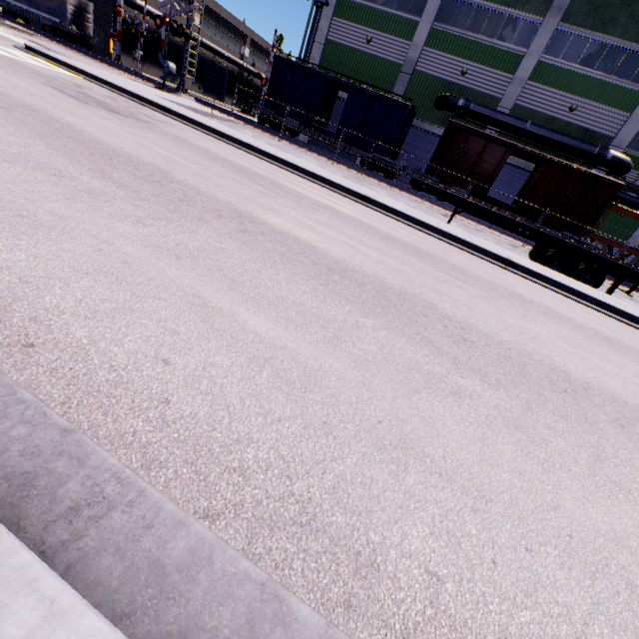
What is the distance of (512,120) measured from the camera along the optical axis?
894 inches

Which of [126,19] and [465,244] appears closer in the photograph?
[465,244]

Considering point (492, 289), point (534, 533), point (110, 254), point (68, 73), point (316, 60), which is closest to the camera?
point (534, 533)

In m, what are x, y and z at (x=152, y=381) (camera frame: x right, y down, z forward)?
(-0.94, 0.35, 1.79)

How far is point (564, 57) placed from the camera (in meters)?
21.9

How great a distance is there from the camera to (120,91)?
13422 millimetres

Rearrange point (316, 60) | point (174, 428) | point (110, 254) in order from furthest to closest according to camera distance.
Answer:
point (316, 60) → point (110, 254) → point (174, 428)

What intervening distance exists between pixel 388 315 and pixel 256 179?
6000 mm

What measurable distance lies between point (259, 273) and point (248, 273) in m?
0.14

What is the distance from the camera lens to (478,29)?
2305 cm

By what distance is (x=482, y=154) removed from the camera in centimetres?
2114

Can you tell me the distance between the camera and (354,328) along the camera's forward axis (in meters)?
3.16

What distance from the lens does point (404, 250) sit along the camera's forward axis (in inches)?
280

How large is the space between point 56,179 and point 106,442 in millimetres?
3763

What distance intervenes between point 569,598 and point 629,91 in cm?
3205

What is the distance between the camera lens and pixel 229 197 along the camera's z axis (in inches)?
223

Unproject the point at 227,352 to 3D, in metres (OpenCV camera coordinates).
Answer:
(-0.64, 0.23, 2.21)

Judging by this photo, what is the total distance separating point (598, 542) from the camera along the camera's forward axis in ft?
6.38

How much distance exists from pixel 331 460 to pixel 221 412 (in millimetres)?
671

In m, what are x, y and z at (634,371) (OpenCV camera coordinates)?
(5.27, 0.88, 5.35)

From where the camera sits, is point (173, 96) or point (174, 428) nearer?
point (174, 428)

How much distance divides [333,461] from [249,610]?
0.79 metres

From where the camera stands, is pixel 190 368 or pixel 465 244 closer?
pixel 190 368
